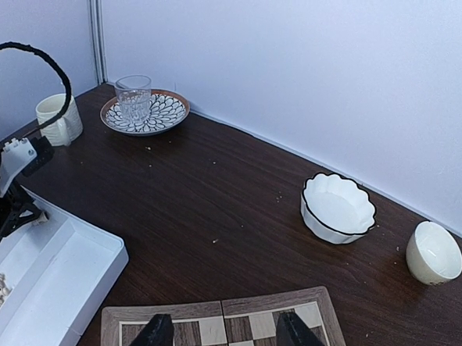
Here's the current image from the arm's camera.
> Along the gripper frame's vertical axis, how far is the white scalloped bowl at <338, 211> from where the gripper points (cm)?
down 13 centimetres
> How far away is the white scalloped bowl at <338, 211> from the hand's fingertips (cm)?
41 centimetres
